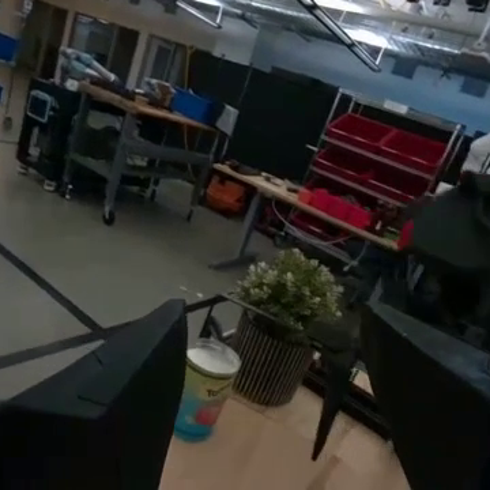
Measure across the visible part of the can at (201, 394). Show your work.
Actual size ≈ 11.6 cm
Opposite edges: (186, 440), (219, 342)
Size in the image = √((219 − 186)² + (440 − 342)²) = 103 px
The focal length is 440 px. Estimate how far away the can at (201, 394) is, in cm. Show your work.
Distance from the camera = focal length × actual size ÷ size in the image = 440 × 11.6 ÷ 103 = 49.6 cm
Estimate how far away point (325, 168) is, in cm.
460.1
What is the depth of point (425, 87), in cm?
512.3
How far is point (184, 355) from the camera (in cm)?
10.0
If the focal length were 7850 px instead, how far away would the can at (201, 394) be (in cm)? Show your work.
Distance from the camera = focal length × actual size ÷ size in the image = 7850 × 11.6 ÷ 103 = 884.1 cm
